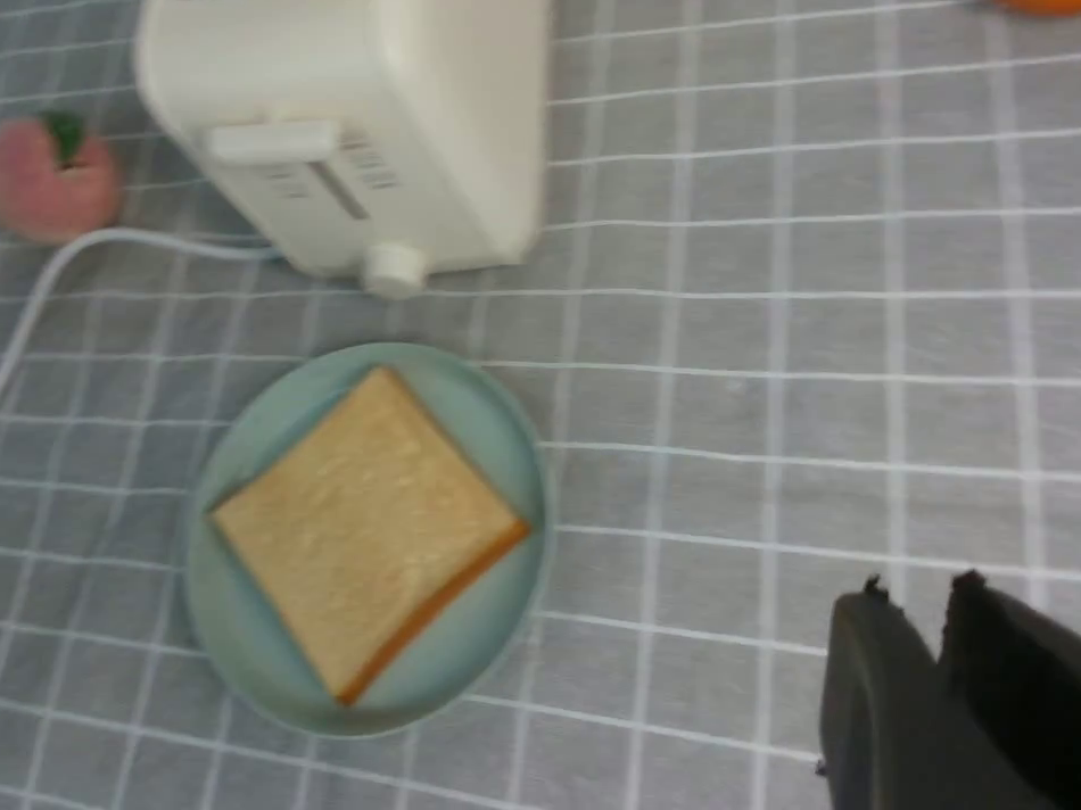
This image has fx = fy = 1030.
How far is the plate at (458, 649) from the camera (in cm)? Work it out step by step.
True span ≈ 18.5 cm
Opposite edges: (276, 719), (457, 358)
Span in the image = √((457 - 276)² + (719 - 358)²) = 404 px
Distance from the camera = focal length · true span / span in the image = 1030 · 18.5 / 404 = 47.2 cm
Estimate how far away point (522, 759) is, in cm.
43.7
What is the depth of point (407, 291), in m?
0.512
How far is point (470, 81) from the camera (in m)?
0.441
